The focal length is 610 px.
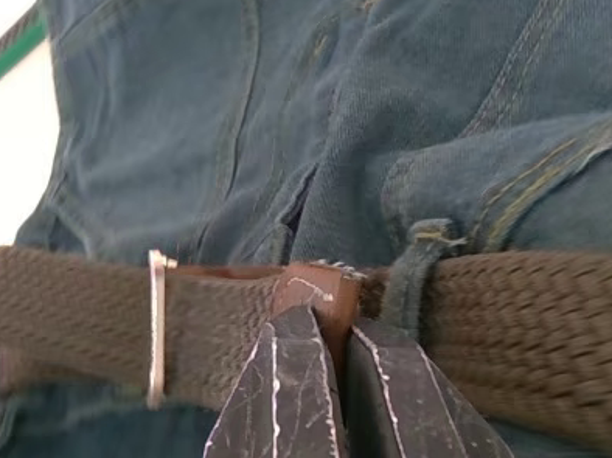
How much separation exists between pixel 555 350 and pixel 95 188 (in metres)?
0.281

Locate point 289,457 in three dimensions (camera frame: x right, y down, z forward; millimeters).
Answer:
(-2, 23, 61)

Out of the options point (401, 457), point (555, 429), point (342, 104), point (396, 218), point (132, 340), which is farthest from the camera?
point (342, 104)

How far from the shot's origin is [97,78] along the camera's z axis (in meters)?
0.361

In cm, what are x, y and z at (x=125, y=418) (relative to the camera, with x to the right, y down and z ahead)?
(-6.0, 6.3, 19.7)

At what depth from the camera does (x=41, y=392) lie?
210 millimetres

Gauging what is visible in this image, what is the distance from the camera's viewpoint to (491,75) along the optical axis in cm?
18.7

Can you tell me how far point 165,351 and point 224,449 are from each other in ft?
0.251

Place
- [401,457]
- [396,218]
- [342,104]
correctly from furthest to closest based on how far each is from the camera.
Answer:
[342,104] → [396,218] → [401,457]

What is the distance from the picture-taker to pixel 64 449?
208 mm

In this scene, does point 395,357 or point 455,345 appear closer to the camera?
point 395,357

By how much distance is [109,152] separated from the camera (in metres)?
0.332

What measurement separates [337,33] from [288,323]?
7.31 inches

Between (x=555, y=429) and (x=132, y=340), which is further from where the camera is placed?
(x=132, y=340)

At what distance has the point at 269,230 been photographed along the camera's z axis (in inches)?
8.16

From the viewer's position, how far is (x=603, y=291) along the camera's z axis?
91mm

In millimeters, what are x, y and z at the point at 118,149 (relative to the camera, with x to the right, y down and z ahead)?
(-101, -42, 328)

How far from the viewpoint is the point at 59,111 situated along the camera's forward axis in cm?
38.0

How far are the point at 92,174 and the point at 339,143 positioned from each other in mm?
184

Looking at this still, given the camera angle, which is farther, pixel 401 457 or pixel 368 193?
pixel 368 193

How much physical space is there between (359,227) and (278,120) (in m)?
0.082

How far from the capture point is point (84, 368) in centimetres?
14.9

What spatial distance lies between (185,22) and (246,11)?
42 millimetres
